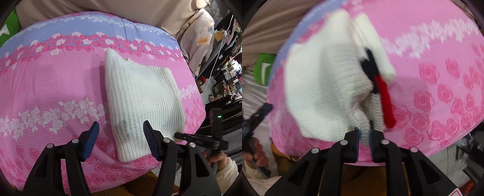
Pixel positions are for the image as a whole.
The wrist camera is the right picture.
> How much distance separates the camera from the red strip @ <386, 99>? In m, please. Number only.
0.122
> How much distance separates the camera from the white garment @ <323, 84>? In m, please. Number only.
0.131
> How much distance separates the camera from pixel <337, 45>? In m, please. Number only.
0.111
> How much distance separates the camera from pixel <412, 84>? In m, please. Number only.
0.133
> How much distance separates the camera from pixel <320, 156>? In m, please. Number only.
0.062
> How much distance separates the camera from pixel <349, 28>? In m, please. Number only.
0.122
